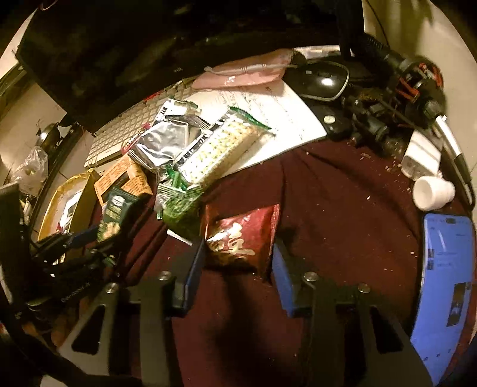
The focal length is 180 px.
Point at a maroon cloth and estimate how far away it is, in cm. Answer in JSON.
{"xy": [351, 221], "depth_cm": 11.7}
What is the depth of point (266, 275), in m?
0.115
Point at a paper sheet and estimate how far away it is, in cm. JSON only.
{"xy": [274, 104], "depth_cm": 19.2}
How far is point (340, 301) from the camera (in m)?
0.060
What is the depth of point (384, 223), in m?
0.105
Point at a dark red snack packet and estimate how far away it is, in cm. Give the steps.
Pixel: (241, 241)
Endpoints: (201, 230), (273, 242)
Span in pixels = √((273 − 201)² + (242 − 230)²) = 73 px
Actual span ≈ 4.8 cm
Depth = focal length × actual span ÷ span in pixels = 180 × 4.8 ÷ 73 = 11.8 cm
